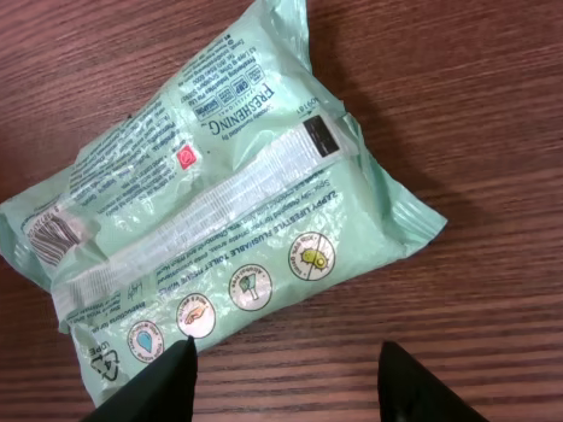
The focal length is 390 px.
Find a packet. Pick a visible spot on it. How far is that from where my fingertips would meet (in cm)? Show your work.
Where the fingertips would meet: pixel (285, 359), depth ≈ 9.5 cm
Packet: pixel (227, 205), depth ≈ 10.7 cm
Ahead = object depth − fingertip depth = 10.7 − 9.5 = 1.2 cm
Right of the fingertips ≈ -1.6 cm
Down from the fingertips ≈ -3.8 cm
Total distance = √(ahead² + right² + down²) = √(1.2² + (-1.6)² + (-3.8)²) = 4.3 cm
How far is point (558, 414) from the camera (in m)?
0.113
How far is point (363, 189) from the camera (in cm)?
9.7
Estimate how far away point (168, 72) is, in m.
0.135
